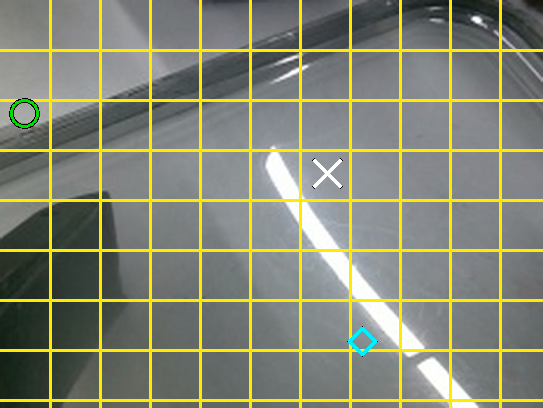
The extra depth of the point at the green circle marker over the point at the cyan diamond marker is 3.1 centimeters.
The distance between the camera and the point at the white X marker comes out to 11.5 centimeters.
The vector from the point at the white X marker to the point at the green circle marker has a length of 7.7 centimeters.
